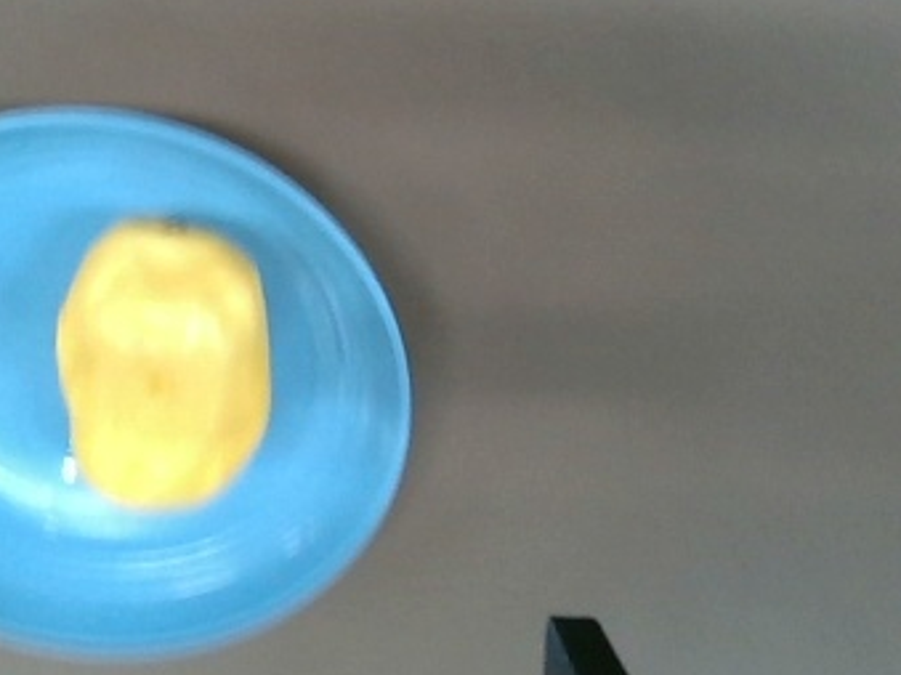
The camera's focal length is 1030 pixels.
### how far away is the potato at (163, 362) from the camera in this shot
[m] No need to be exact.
About 0.28 metres from the camera.

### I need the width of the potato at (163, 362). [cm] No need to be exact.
6 centimetres wide.

